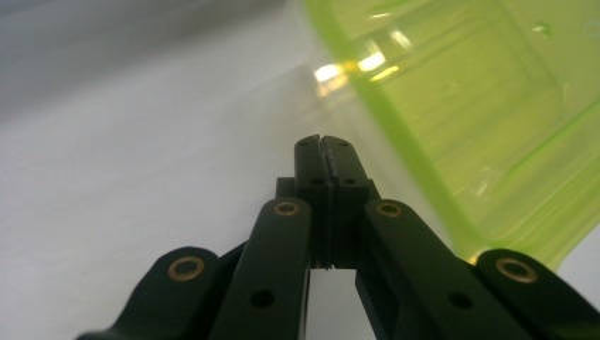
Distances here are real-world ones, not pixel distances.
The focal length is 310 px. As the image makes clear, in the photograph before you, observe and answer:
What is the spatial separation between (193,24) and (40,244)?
99mm

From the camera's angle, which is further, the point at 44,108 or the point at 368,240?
the point at 44,108

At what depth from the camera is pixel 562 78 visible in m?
0.170

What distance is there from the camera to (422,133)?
139 millimetres

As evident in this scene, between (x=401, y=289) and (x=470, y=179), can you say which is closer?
(x=401, y=289)

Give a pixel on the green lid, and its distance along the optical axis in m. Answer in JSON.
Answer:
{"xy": [467, 106], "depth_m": 0.152}

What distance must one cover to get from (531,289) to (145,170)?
11.7 centimetres

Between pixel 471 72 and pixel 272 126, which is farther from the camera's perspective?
pixel 471 72

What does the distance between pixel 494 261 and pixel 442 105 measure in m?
0.104

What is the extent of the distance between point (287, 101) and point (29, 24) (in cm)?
10.0

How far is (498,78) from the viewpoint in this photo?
6.27 inches

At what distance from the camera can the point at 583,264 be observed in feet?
0.468

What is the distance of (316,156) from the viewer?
0.329 ft

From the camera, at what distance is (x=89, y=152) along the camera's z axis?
0.110m

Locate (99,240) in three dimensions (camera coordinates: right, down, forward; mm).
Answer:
(-69, 24, 105)

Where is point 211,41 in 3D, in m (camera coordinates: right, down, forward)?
(-0.037, -0.054, 0.128)

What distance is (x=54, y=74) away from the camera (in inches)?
4.43

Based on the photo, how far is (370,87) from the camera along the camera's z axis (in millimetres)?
141
